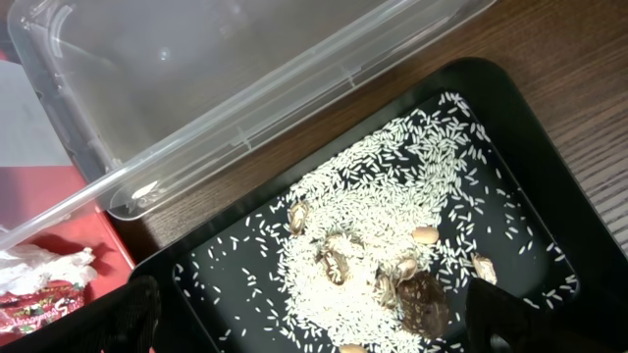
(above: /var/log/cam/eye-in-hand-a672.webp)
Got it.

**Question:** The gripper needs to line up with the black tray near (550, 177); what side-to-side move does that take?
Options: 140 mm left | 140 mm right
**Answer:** 140 mm right

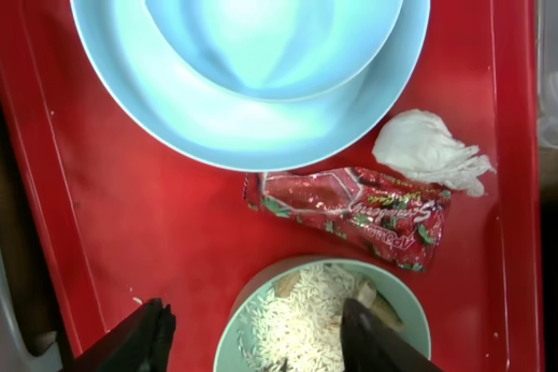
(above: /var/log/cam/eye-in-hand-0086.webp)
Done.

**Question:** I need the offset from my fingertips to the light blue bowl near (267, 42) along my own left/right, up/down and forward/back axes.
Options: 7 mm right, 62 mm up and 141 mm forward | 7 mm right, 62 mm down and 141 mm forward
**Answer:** 7 mm right, 62 mm up and 141 mm forward

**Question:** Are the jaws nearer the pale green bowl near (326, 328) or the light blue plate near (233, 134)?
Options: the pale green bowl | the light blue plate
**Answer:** the light blue plate

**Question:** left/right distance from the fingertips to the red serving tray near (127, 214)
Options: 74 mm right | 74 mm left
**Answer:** 74 mm left

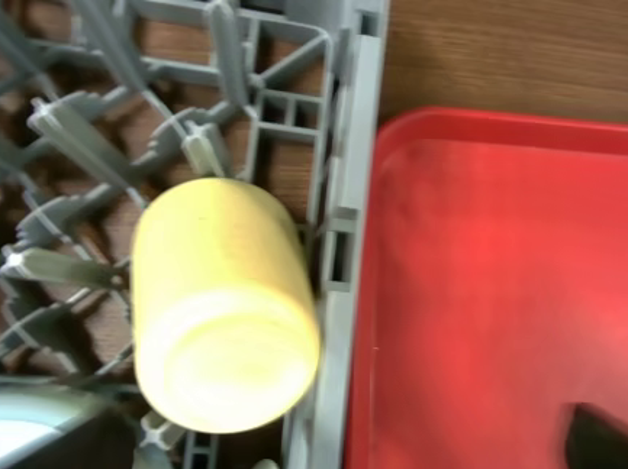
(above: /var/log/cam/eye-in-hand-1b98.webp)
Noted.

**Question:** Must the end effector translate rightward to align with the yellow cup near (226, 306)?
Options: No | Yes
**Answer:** No

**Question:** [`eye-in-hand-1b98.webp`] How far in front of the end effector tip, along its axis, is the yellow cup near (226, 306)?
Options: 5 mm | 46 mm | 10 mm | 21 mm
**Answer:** 46 mm

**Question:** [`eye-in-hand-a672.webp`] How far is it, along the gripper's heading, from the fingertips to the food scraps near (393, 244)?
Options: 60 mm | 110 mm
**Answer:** 110 mm

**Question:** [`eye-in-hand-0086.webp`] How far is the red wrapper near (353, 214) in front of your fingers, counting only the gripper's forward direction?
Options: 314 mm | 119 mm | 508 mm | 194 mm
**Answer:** 119 mm

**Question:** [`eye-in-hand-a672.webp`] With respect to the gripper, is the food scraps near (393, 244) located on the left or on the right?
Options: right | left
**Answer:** right

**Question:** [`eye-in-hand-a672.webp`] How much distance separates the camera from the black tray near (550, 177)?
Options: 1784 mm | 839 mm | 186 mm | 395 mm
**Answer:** 186 mm

